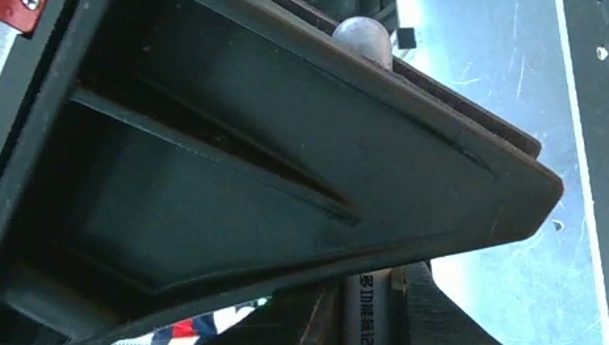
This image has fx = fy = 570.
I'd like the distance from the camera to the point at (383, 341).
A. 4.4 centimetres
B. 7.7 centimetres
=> B
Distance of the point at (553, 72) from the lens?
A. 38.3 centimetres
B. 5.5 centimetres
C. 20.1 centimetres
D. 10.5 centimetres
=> A
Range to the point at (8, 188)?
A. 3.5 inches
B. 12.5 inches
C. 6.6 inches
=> A
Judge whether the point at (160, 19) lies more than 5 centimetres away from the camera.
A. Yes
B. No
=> A
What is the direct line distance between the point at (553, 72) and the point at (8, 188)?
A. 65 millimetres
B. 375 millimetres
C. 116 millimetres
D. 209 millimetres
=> B
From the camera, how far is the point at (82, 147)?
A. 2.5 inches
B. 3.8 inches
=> B
